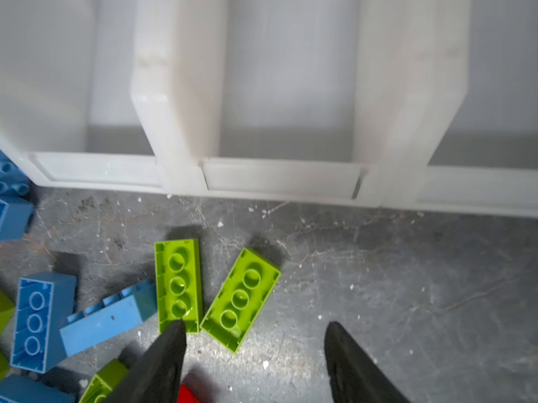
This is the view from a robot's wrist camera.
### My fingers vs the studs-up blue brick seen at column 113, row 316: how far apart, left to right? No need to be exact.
left 10 cm

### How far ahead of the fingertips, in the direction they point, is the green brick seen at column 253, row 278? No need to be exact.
around 6 cm

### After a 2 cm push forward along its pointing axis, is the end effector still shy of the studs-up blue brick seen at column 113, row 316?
yes

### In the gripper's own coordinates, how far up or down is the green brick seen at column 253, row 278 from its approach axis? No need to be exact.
down 3 cm

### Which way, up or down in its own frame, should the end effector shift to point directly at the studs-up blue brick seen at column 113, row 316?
down

